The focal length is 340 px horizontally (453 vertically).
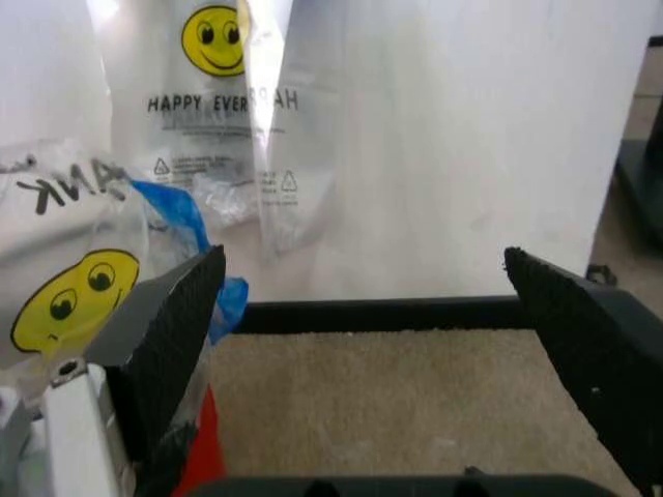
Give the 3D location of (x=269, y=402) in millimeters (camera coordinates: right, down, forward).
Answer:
(-89, 179, 525)

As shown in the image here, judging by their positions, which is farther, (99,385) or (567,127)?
(567,127)

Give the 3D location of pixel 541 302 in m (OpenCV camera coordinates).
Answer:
(0.065, 0.012, 0.102)

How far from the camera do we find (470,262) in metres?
0.54

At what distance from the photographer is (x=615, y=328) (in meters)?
0.08

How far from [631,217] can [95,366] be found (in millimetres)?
984

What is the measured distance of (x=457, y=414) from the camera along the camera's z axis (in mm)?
481

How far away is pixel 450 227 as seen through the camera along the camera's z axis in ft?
1.71

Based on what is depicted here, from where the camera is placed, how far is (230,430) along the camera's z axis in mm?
500

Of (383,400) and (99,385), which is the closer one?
(99,385)

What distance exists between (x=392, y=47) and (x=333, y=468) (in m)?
0.42

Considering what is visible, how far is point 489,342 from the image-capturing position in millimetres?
562

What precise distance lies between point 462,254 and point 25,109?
696mm

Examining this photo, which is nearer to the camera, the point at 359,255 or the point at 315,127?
the point at 315,127

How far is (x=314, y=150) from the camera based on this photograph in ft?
1.19

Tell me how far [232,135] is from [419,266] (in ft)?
1.07

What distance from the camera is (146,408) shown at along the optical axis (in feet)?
0.23

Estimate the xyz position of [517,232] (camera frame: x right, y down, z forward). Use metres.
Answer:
(0.294, -0.020, 0.516)

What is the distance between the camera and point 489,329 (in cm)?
57.8

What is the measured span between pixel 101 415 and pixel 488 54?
489mm

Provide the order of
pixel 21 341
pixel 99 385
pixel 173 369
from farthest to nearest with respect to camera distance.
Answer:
pixel 21 341 → pixel 173 369 → pixel 99 385

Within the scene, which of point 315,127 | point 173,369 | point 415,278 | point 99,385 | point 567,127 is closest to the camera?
point 99,385

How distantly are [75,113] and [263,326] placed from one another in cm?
38.7
